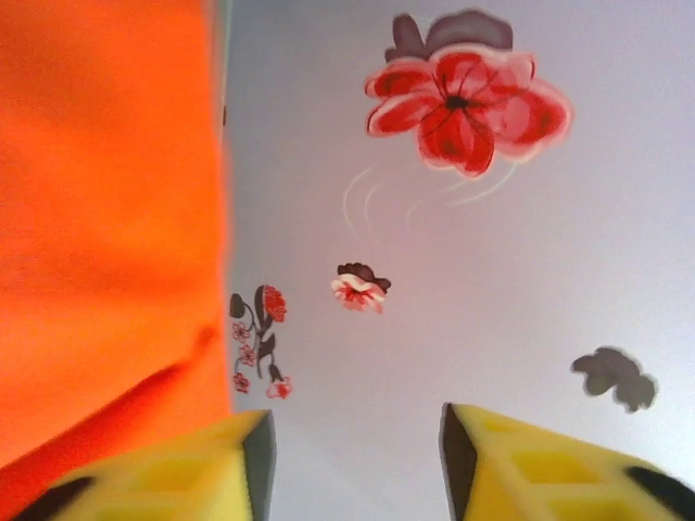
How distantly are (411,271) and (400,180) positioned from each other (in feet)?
0.196

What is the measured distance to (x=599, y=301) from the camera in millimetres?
228

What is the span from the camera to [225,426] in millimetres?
82

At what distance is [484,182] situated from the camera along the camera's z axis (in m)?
0.245

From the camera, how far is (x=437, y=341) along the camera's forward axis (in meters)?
0.281

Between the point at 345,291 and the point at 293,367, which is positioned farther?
the point at 293,367

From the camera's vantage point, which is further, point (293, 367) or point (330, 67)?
point (293, 367)

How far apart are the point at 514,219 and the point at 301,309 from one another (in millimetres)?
171

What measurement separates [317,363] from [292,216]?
0.384ft

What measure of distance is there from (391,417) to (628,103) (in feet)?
0.802

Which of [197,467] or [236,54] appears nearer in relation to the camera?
[197,467]

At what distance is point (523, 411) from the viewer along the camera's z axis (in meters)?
0.262

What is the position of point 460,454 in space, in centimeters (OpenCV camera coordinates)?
(2.0, 3.6, 7.8)

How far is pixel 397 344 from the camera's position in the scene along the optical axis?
0.296 m

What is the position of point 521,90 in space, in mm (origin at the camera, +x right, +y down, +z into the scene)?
(92, -92, 225)

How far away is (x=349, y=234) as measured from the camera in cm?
29.6

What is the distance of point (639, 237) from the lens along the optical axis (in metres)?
0.213

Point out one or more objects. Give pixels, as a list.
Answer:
- orange shorts (109, 195)
